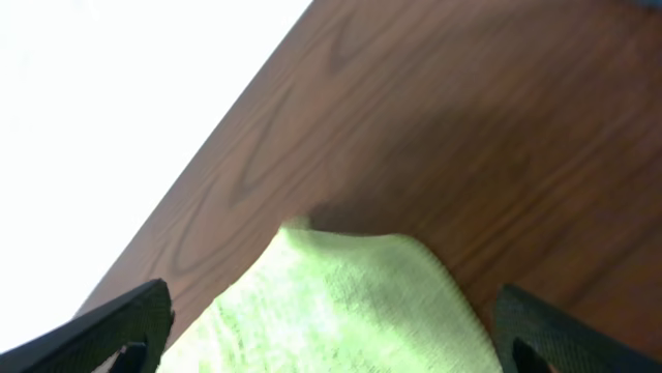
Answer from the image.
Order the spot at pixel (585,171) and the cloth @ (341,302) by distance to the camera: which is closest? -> spot at pixel (585,171)
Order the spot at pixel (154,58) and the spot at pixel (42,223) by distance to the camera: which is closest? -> spot at pixel (154,58)
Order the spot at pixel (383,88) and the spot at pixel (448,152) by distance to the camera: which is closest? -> spot at pixel (448,152)
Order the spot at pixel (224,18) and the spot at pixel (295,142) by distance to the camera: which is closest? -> spot at pixel (295,142)
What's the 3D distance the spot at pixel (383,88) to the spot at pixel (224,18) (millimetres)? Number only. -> 182
